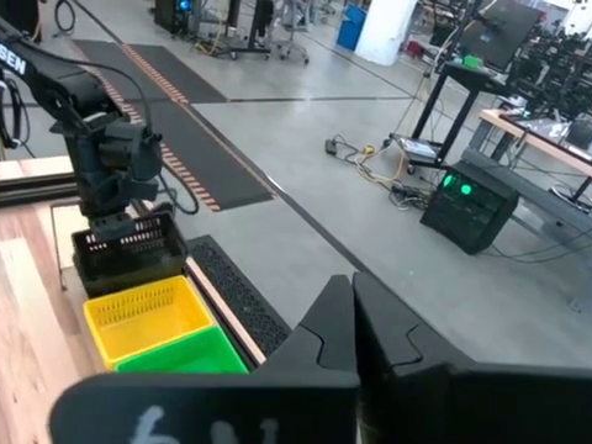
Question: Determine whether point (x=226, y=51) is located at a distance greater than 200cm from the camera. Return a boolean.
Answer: True

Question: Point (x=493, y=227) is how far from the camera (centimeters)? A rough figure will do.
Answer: 268

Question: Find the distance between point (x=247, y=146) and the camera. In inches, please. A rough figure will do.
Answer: 128

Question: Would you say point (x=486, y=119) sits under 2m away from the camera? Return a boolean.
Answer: False

